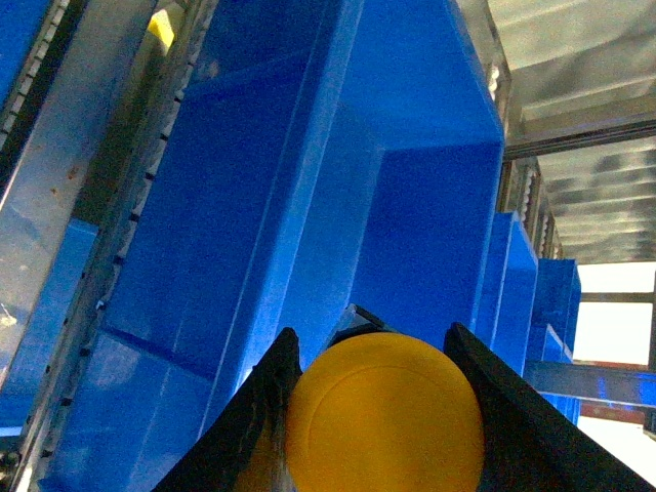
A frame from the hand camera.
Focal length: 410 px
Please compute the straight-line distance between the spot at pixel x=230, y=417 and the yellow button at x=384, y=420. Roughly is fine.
3 cm.
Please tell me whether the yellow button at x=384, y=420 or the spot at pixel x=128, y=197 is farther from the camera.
The spot at pixel x=128, y=197.
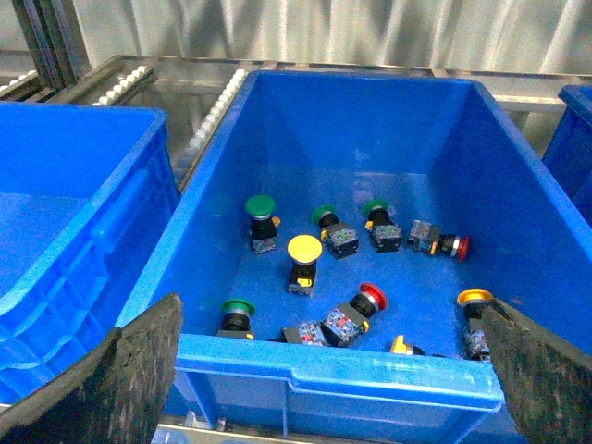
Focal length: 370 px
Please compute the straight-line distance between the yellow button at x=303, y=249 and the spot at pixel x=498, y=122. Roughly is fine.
31 cm.
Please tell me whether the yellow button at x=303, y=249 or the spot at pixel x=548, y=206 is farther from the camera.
The yellow button at x=303, y=249.
